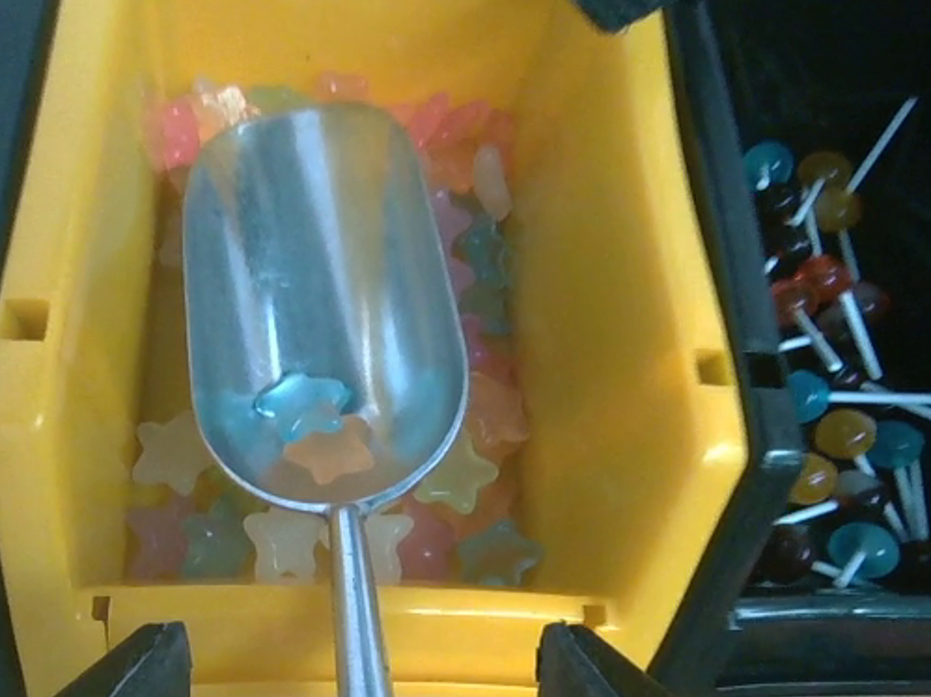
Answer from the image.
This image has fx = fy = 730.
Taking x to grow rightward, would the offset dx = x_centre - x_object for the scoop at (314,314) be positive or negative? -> positive
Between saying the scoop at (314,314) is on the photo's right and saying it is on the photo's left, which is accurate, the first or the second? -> the second
